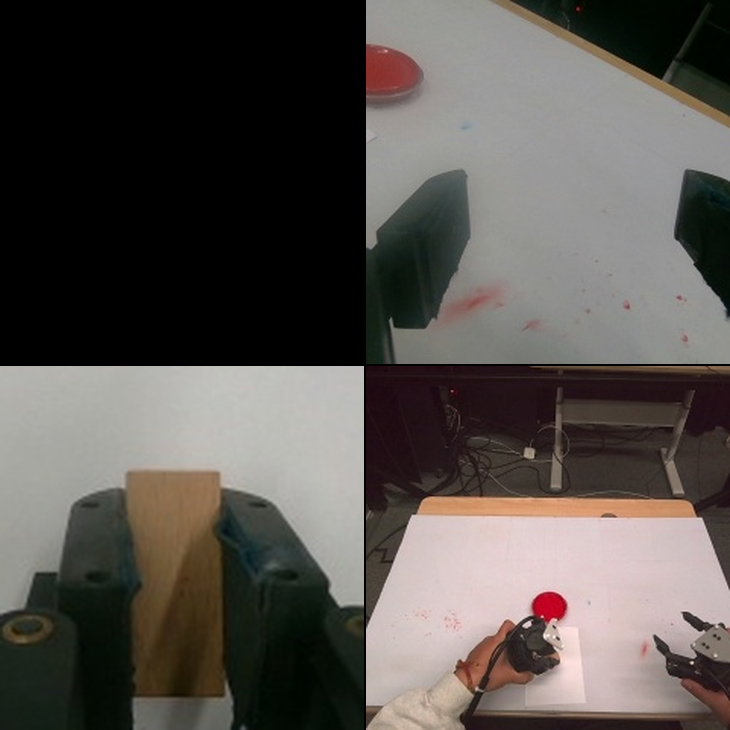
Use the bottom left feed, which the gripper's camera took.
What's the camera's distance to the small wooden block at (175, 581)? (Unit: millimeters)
approximately 101 mm
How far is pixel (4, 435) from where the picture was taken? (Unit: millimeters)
approximately 115 mm
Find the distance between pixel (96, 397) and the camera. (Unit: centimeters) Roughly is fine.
approximately 12 cm
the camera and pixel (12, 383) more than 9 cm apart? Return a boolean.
true
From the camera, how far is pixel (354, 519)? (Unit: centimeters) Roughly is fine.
approximately 12 cm
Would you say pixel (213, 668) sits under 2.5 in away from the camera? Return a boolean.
false
